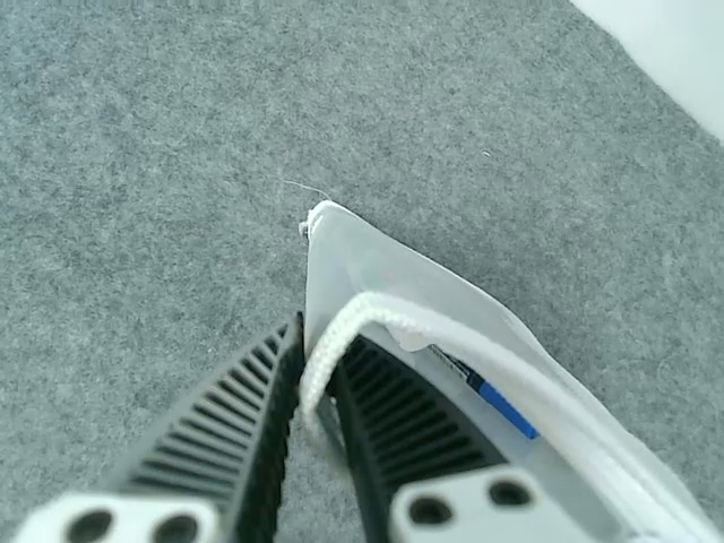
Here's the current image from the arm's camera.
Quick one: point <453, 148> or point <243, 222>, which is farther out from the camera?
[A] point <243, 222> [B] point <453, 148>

[B]

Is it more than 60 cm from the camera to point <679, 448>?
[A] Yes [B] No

[B]

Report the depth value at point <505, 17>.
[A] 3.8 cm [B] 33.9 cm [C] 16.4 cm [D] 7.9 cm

[B]

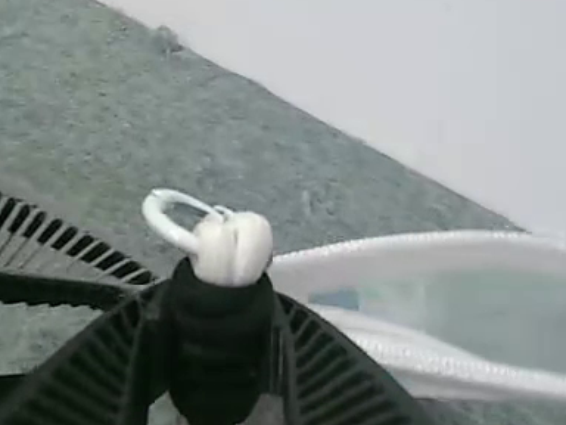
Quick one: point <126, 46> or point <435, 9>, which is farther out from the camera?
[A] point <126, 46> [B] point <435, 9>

[A]

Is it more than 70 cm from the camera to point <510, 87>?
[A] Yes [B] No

[B]

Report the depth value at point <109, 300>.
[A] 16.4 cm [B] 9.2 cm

[A]

